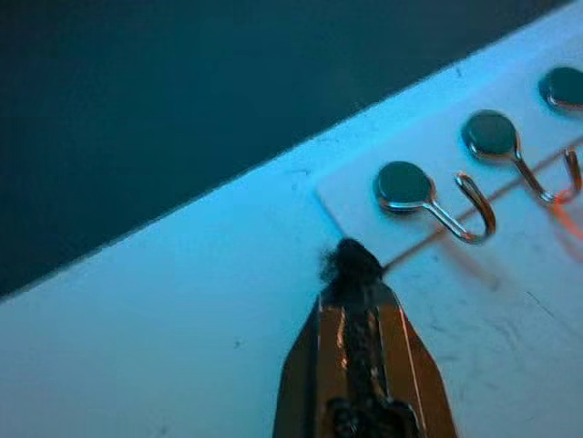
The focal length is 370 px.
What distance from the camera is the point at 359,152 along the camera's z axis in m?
0.132

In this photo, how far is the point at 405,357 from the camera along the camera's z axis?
73 millimetres

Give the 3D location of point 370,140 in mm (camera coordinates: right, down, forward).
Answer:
(27, -28, 135)

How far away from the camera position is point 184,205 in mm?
123

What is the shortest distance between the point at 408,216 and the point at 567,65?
99mm

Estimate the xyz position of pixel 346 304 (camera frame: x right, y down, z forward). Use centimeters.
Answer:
(1.2, 2.0, 8.6)

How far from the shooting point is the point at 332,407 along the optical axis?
65 mm

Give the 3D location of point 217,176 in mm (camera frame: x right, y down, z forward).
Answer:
(-27, -14, 128)

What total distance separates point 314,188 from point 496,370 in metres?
0.079

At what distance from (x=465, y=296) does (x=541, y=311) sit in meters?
0.024

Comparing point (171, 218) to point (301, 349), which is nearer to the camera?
point (301, 349)

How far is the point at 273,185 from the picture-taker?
0.127m

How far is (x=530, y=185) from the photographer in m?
0.130

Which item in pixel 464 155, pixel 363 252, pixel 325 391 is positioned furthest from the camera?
pixel 464 155

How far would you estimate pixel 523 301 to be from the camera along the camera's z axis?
118 millimetres

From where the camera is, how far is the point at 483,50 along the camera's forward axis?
155 millimetres

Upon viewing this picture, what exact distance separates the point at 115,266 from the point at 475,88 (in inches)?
5.77

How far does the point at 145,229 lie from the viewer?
12.0 cm

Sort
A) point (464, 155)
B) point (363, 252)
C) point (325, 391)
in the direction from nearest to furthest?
point (325, 391)
point (363, 252)
point (464, 155)

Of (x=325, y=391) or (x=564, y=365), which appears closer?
(x=325, y=391)

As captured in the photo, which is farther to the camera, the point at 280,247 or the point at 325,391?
the point at 280,247

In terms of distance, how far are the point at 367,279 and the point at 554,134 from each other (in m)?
0.102

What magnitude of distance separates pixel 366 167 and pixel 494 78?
69 mm
